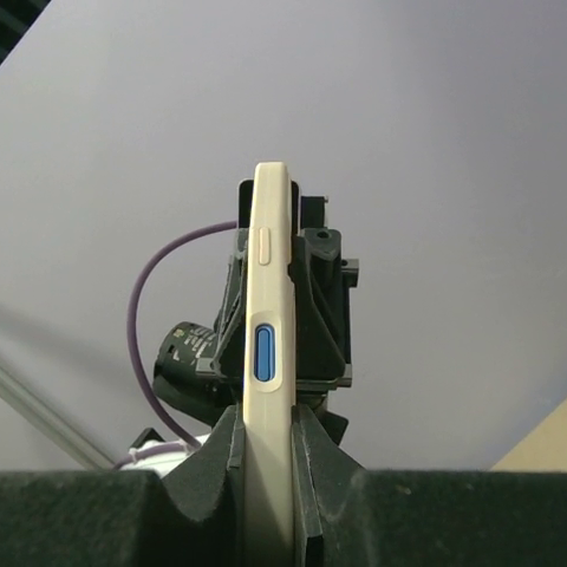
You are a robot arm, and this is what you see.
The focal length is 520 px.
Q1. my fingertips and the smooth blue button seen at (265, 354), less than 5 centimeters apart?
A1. yes

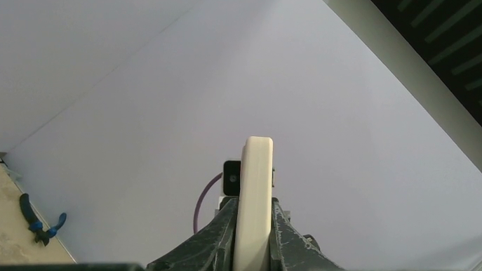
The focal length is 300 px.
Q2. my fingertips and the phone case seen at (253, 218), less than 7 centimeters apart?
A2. yes

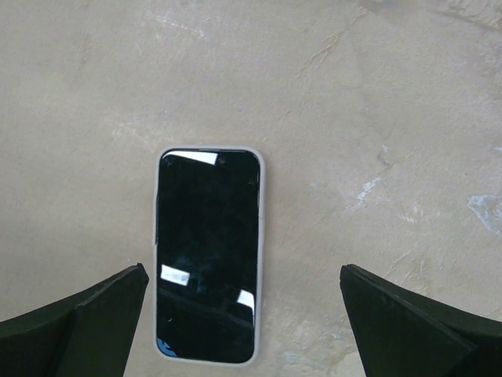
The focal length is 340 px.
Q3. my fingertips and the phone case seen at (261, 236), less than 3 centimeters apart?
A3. no

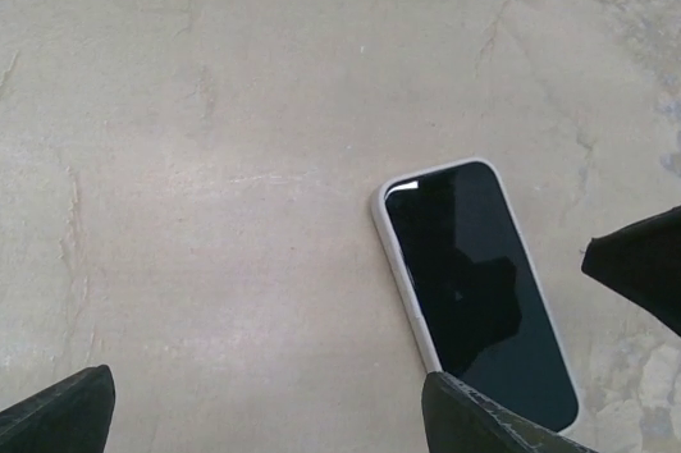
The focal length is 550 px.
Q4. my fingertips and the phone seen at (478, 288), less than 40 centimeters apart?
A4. yes

